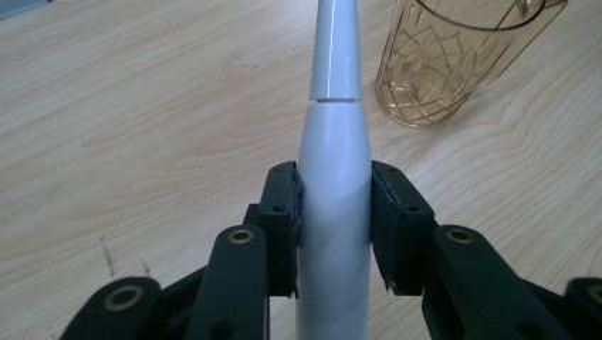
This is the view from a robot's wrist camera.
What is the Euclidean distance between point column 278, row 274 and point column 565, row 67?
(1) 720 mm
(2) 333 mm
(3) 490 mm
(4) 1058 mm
2

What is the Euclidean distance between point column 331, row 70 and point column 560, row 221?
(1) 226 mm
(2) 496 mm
1

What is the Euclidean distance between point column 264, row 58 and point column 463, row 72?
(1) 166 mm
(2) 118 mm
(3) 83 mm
1

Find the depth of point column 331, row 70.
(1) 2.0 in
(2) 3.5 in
2

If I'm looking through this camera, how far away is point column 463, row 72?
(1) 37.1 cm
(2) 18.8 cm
2

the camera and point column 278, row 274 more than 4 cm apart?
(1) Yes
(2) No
1

